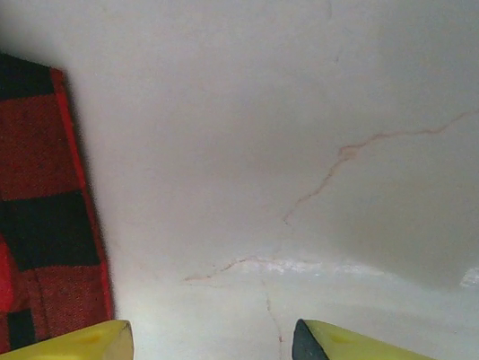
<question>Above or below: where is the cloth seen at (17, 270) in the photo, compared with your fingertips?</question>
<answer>Above.</answer>
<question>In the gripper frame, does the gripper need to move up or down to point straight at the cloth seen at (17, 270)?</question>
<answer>Down.</answer>
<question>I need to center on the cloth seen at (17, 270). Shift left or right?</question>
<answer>Left.</answer>
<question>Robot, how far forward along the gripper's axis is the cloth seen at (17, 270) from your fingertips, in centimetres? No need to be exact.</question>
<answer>Approx. 7 centimetres.</answer>
